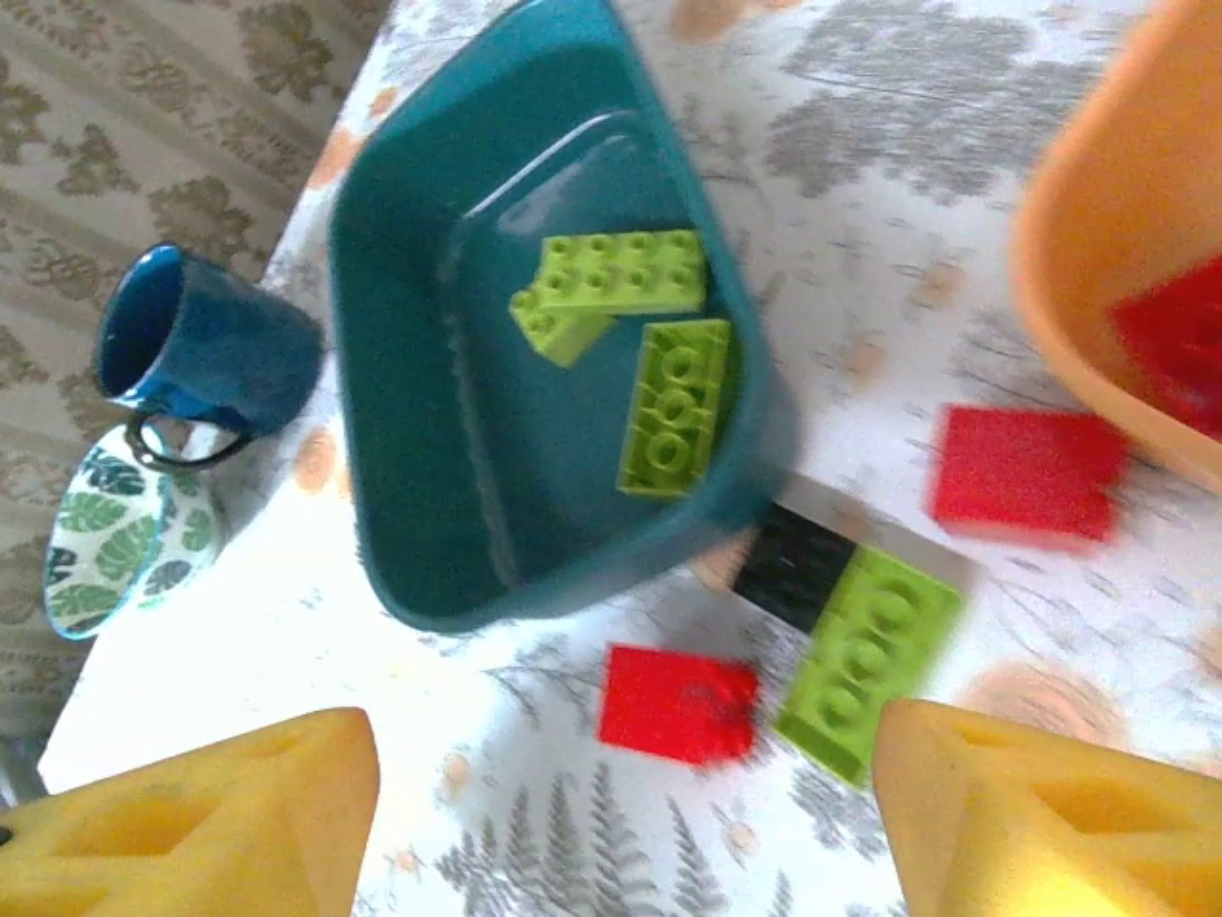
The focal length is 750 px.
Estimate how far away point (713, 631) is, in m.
0.260
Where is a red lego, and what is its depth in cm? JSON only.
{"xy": [673, 705], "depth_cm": 22.7}
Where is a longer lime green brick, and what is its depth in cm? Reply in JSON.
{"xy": [884, 625], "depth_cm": 22.0}
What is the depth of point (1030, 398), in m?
0.224
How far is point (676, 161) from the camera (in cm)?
23.7
